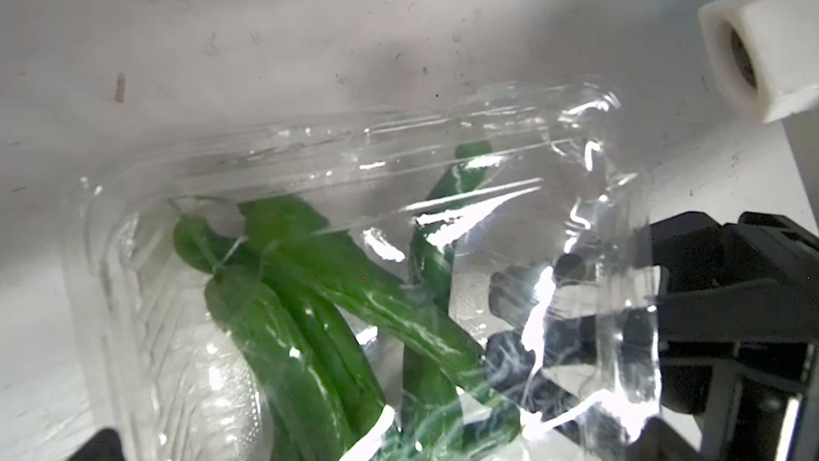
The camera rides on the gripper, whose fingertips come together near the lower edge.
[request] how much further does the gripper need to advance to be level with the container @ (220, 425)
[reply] That'd be 4.6 cm.
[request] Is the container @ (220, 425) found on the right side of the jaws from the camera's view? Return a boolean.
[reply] false
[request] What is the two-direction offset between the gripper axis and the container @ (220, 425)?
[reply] Shift 4.6 cm to the left and 5.4 cm down.
